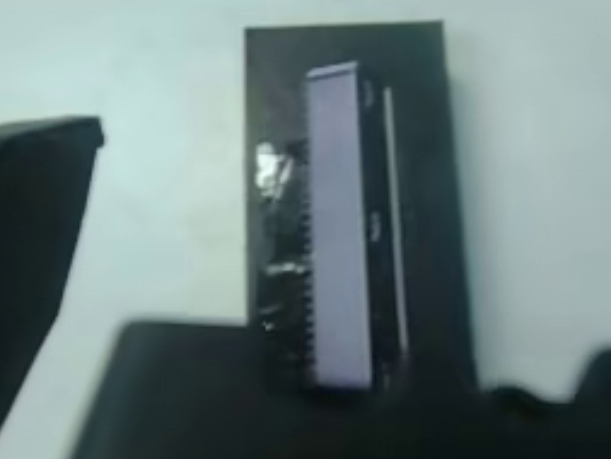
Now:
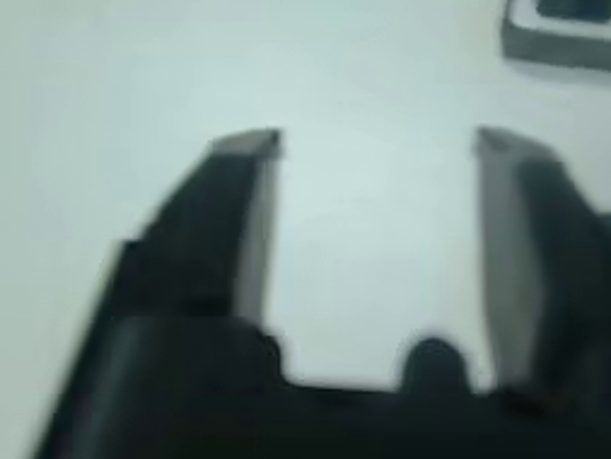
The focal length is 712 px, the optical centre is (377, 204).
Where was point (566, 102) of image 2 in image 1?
out of view
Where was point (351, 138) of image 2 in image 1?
out of view
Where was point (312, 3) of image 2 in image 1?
out of view
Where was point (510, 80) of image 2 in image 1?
out of view
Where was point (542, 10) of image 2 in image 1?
out of view
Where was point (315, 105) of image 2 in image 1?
out of view
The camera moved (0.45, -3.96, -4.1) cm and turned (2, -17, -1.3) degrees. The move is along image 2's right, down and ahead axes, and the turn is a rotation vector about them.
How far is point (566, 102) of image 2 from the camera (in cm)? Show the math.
Match in image 1: out of view, so can't triangulate
Estimated depth ≈ 25.7 cm
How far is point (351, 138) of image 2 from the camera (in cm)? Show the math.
Match in image 1: out of view, so can't triangulate
Estimated depth ≈ 27.5 cm
